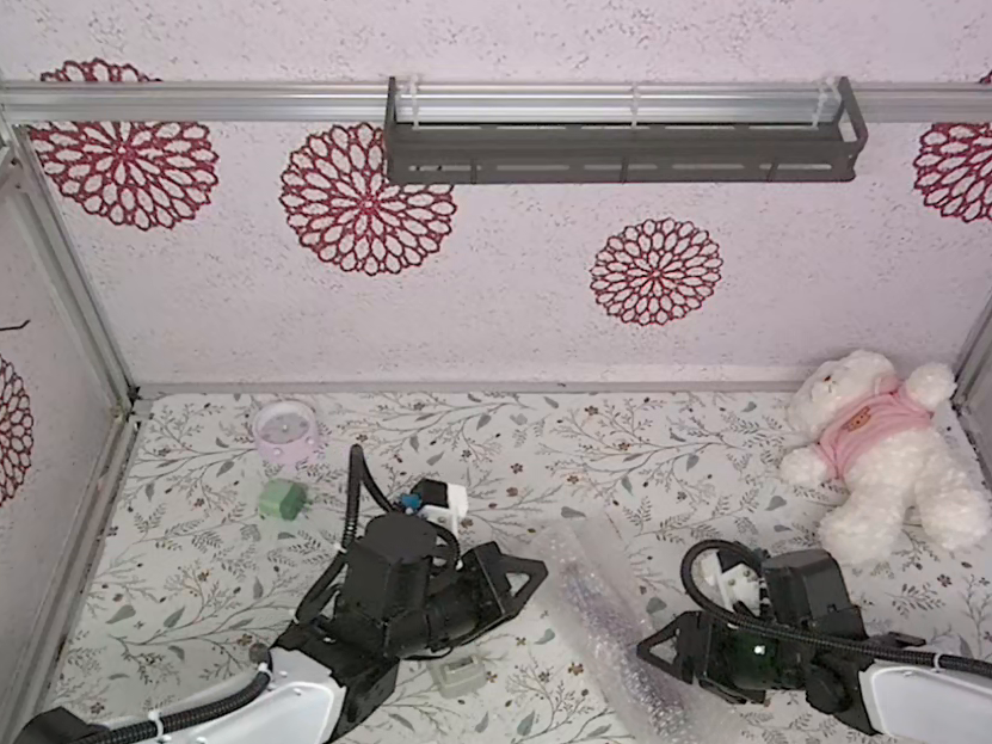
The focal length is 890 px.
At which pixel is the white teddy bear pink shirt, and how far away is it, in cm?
(870, 434), 107.0 cm
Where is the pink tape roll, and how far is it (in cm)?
(290, 438), 115.1 cm
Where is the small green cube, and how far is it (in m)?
(276, 499), 1.094 m
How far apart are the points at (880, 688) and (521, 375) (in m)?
0.731
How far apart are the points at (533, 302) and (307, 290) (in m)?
0.295
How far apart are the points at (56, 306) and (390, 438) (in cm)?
44.8
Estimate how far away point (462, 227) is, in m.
1.091
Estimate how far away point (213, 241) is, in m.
1.097
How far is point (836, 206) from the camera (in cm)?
107.4
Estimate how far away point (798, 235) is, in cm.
110.5
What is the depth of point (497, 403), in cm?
122.6
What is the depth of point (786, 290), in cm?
116.7
